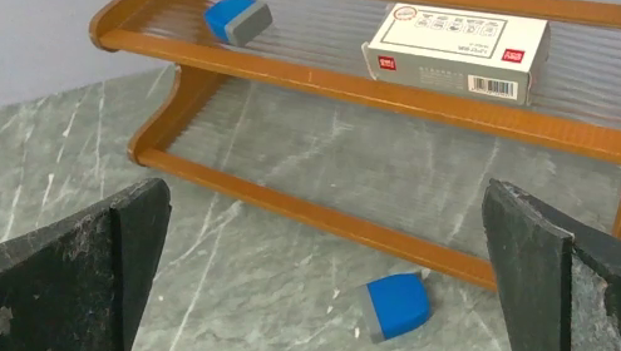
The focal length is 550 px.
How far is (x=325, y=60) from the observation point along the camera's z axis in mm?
430

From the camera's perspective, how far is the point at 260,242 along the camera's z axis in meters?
0.530

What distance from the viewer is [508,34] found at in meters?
0.345

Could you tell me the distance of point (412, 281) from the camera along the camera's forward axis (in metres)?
0.442

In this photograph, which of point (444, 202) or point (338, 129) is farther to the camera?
point (338, 129)

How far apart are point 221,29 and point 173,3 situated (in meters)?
0.115

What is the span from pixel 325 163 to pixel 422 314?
199mm

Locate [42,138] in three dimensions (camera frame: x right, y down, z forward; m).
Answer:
(-0.344, -0.049, 0.718)

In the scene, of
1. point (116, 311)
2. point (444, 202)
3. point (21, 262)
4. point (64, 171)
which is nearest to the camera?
point (21, 262)

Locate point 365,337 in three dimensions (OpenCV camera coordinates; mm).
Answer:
(45, 129, 446)

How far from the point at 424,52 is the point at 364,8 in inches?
5.24

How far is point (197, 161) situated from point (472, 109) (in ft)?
1.160

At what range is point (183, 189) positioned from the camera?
59.8 cm

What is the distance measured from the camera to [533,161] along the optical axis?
0.503 meters

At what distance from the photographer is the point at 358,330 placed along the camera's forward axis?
1.480 feet

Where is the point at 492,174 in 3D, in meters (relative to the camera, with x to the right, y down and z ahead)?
(0.173, -0.001, 0.508)

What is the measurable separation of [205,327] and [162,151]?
0.233m

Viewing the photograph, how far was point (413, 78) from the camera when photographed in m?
0.374

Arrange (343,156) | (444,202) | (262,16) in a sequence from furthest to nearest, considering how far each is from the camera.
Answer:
(343,156)
(444,202)
(262,16)

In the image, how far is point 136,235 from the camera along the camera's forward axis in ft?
0.438

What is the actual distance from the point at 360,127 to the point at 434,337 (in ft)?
0.792

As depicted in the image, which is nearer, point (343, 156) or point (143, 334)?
point (143, 334)

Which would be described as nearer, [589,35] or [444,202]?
[589,35]
